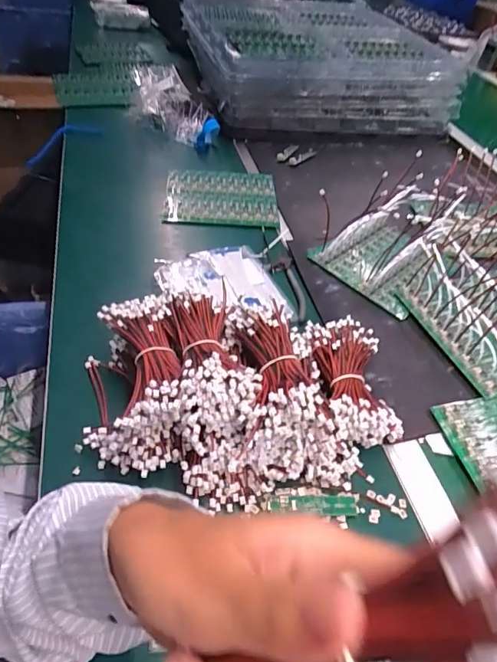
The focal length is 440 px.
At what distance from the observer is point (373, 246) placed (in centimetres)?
71.4

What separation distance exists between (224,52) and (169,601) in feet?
3.12

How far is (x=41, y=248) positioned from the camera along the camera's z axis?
1143mm

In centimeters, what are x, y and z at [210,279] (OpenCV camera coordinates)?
(-5.3, -7.2, 60.6)

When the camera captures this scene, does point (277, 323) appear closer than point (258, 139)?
Yes

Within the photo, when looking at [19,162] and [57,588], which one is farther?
[19,162]

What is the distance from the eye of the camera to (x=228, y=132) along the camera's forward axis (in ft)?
2.94

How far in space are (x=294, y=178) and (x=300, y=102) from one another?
17.4cm

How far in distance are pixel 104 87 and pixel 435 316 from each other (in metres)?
0.90

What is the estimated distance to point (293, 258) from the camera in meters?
0.67

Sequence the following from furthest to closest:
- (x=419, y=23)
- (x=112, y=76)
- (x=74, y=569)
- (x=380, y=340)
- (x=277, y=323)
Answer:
(x=419, y=23), (x=112, y=76), (x=380, y=340), (x=277, y=323), (x=74, y=569)

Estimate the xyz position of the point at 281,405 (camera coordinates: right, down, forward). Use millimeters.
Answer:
(29, 65, 383)

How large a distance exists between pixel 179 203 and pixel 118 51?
0.76 m

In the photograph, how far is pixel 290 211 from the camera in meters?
0.78

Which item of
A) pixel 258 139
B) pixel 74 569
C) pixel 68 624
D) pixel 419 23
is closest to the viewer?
pixel 74 569

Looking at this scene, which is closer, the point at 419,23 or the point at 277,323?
the point at 277,323

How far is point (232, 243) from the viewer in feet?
2.20

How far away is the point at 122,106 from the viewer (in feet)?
3.13

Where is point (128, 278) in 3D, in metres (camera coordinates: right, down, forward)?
(-0.170, -0.074, 0.618)

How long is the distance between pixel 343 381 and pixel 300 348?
0.06 meters

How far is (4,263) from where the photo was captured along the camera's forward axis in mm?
1156

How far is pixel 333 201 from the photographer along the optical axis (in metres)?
0.79

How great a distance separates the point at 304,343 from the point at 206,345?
0.453ft
